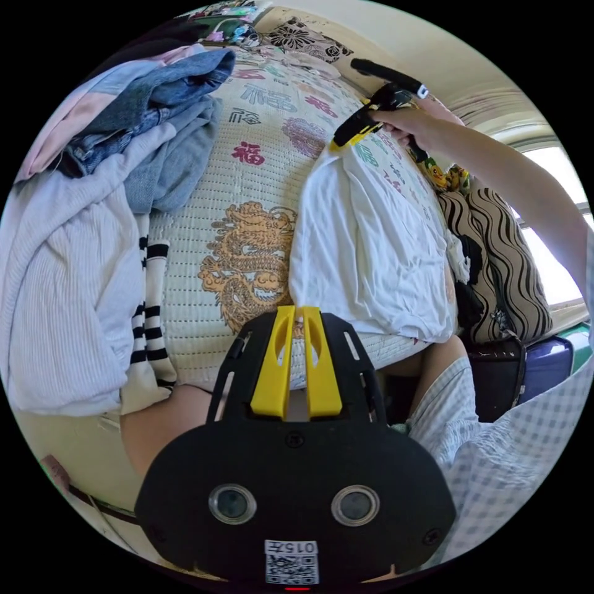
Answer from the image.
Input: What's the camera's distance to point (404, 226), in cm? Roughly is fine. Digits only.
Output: 35
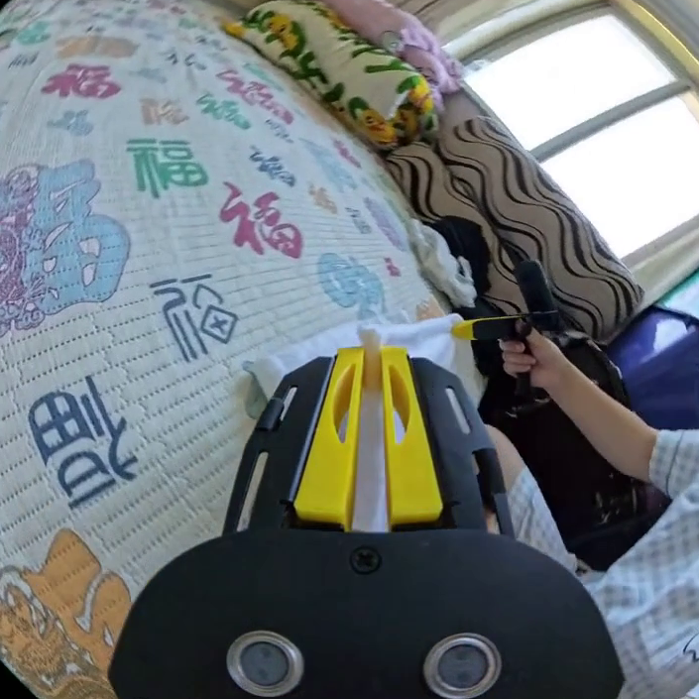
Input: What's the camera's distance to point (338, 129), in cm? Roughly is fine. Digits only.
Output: 79
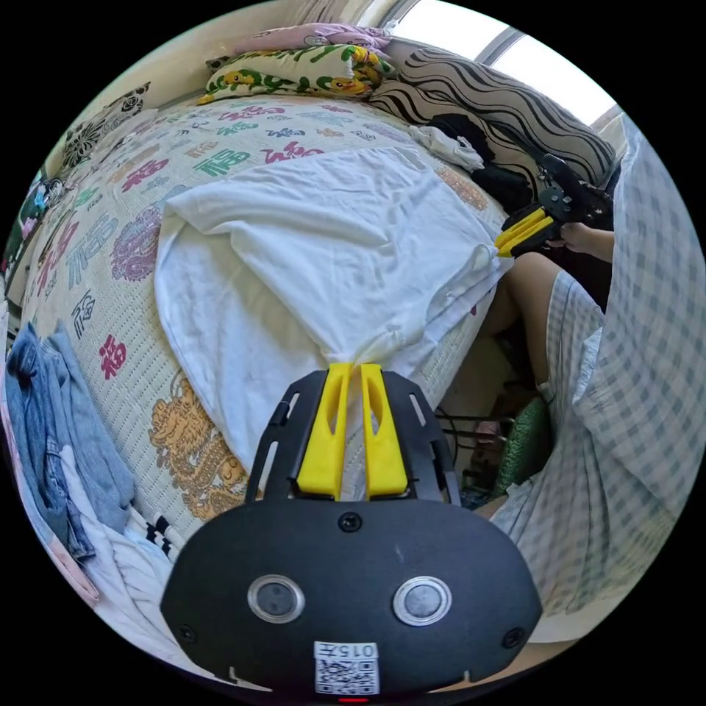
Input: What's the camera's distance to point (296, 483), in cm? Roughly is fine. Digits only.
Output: 6
